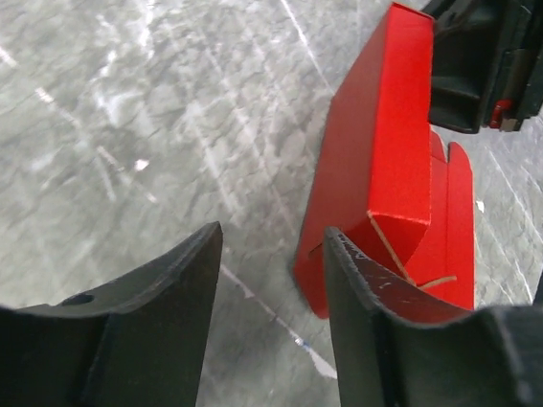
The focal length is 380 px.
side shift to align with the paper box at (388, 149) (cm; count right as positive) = +4.5
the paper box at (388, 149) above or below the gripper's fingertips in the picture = above
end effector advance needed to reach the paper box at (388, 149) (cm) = 2.4
